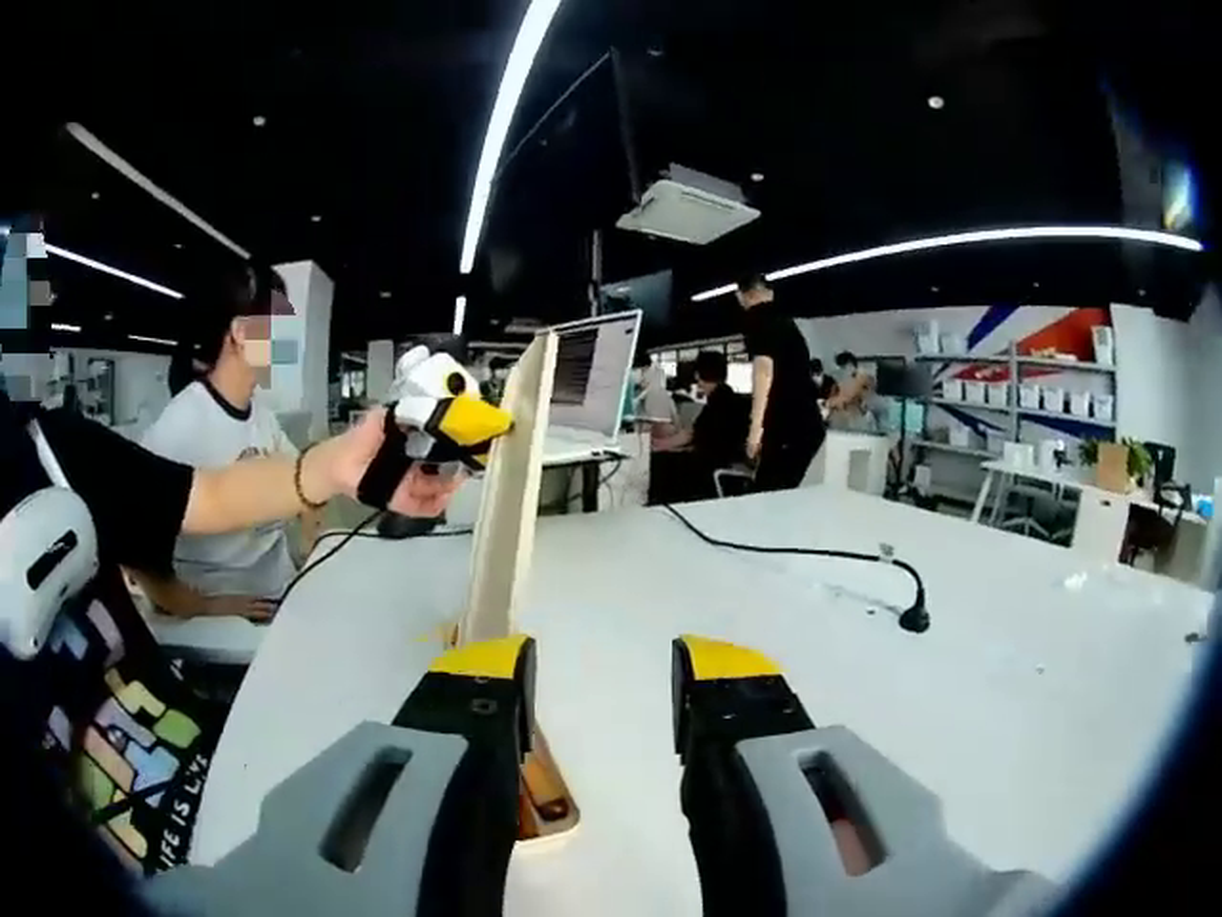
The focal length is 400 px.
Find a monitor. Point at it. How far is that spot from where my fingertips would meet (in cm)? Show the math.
Where the fingertips would meet: at (640, 620), depth ≈ 12.8 cm
Monitor: at (596, 348), depth ≈ 73.8 cm
Forward = object depth - fingertip depth = 73.8 - 12.8 = 61.0 cm
Right of the fingertips ≈ -3.0 cm
Down from the fingertips ≈ -25.7 cm
Distance = √(forward² + right² + down²) = √(61.0² + (-3.0)² + (-25.7)²) = 66.3 cm
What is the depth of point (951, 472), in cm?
321.7
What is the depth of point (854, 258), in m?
2.987
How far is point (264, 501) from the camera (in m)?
0.273
